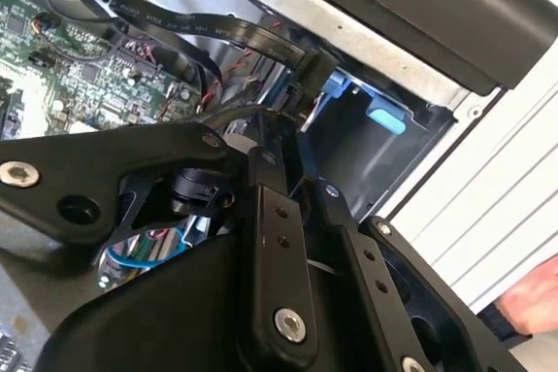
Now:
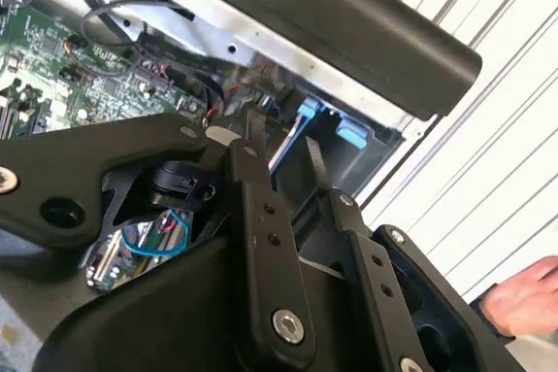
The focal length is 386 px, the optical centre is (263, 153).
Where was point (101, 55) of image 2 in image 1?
[77, 37]
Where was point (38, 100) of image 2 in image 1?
[7, 91]
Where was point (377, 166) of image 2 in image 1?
[416, 156]
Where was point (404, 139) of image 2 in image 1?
[455, 120]
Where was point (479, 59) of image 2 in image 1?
out of view
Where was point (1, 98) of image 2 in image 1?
out of view
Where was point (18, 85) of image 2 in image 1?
out of view
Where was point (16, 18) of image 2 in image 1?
out of view
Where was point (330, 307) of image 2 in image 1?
on the gripper
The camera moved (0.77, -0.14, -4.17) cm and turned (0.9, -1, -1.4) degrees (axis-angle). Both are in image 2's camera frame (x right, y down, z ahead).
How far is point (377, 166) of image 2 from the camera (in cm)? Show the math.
Match in image 1: (416, 156)
Lens distortion: small
With the camera's turn undone = (416, 156) rotated by (-0.9, 1, 1.4) degrees = (424, 166)
Disparity in x = 424 - 377 = 47 px
Pixels from centre = 424 - 263 = 161 px
Depth = (focal length * move right - pixels from centre * move ahead) / disparity = (386 * 0.77 - 161 * (-4.17)) / 47 = (297.22 - (-671.37)) / 47 = 968.59 / 47 = 20.6 cm
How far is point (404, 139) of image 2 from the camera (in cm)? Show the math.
Match in image 1: (455, 120)
Lens distortion: small
With the camera's turn undone = (455, 120) rotated by (-0.9, 1, 1.4) degrees = (464, 131)
Disparity in x = 464 - 404 = 60 px
Pixels from centre = 464 - 263 = 201 px
Depth = (focal length * move right - pixels from centre * move ahead) / disparity = (386 * 0.77 - 201 * (-4.17)) / 60 = (297.22 - (-838.17)) / 60 = 1135.39 / 60 = 18.9 cm
